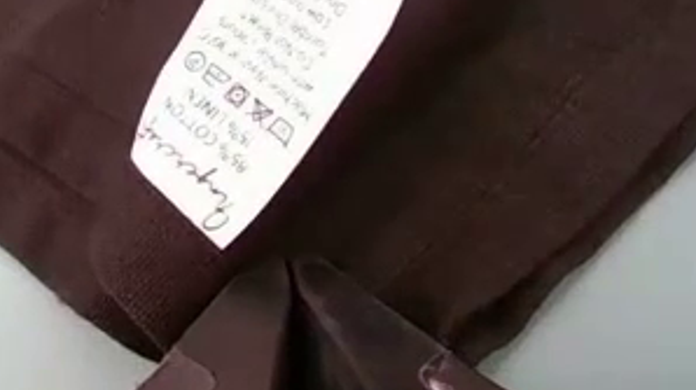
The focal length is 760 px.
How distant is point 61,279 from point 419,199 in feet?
0.185

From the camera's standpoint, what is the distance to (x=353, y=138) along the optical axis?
106 millimetres

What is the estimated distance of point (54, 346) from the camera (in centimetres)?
11.8

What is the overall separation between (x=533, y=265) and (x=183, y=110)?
0.052 metres

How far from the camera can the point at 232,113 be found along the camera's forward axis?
0.104 m

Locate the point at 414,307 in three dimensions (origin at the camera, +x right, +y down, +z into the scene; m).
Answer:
(0.008, 0.015, 0.104)

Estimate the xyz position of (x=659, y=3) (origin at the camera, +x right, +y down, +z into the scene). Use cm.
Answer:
(4.2, -2.6, 11.1)

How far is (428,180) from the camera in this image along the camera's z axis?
10.8 cm

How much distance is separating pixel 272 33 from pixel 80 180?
0.039 meters

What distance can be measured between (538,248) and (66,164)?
0.072 metres

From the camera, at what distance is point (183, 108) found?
10.6cm

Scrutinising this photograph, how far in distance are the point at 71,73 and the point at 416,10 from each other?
0.189ft

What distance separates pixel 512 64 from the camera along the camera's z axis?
111mm

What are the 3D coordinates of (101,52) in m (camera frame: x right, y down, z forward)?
(-0.041, -0.024, 0.121)

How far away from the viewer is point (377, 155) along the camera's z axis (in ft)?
0.356

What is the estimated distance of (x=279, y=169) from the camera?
3.97 inches

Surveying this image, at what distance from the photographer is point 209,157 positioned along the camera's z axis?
0.103m
